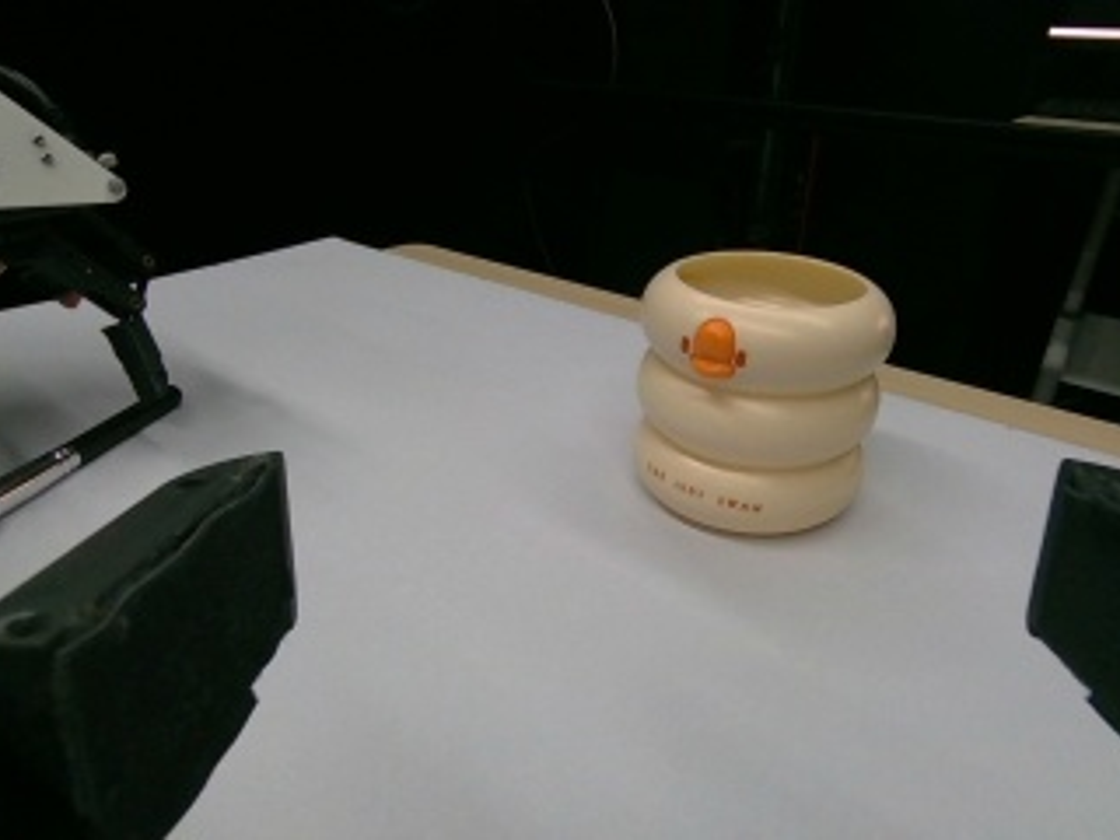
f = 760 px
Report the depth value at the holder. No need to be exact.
About 0.28 metres
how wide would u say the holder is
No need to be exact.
About 0.09 metres
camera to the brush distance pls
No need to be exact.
About 0.32 metres
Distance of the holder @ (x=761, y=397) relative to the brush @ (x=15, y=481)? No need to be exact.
About 0.31 metres
